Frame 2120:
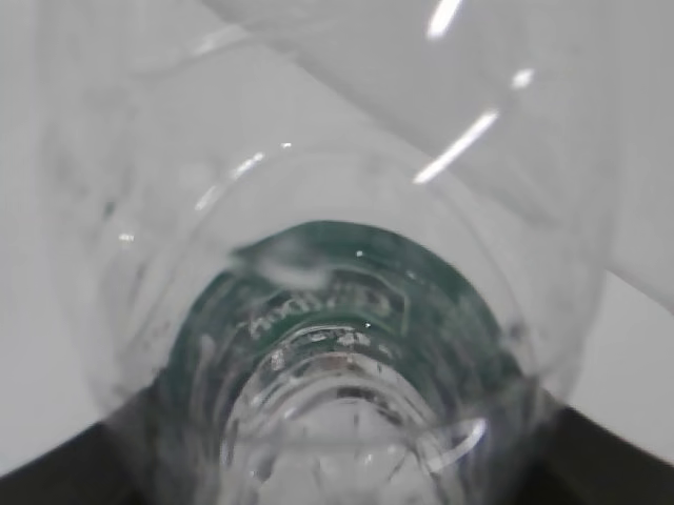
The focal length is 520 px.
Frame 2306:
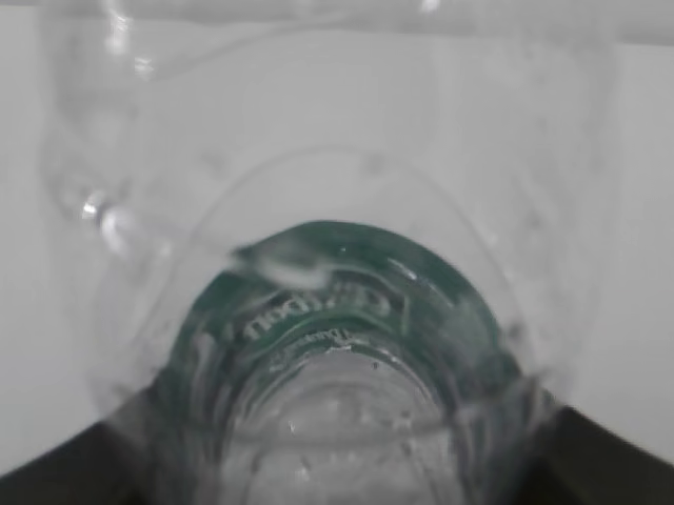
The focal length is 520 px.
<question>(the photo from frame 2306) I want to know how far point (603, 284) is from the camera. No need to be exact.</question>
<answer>20 cm from the camera.</answer>
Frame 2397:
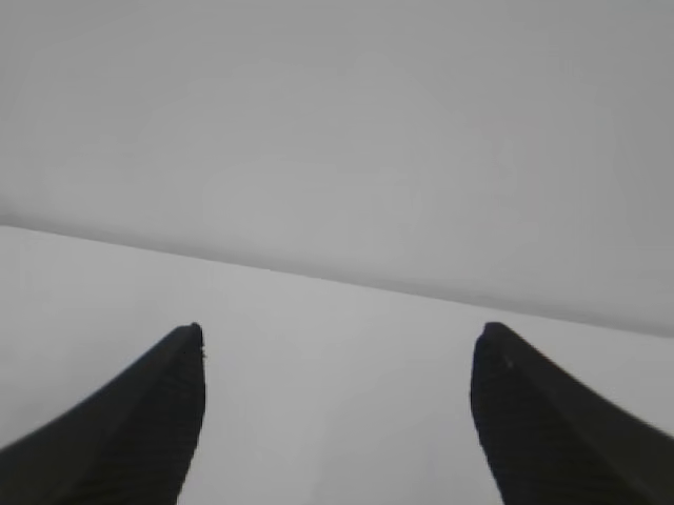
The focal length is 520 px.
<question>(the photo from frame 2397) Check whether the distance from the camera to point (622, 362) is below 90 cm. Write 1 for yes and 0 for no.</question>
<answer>1</answer>
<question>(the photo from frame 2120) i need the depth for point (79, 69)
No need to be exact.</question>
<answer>It's 33 cm away.</answer>
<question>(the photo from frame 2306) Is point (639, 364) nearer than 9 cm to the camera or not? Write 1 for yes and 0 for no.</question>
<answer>0</answer>
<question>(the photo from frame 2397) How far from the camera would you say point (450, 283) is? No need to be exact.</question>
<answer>51 cm from the camera.</answer>
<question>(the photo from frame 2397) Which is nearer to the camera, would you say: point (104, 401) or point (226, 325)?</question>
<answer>Point (104, 401), by the look of it.</answer>
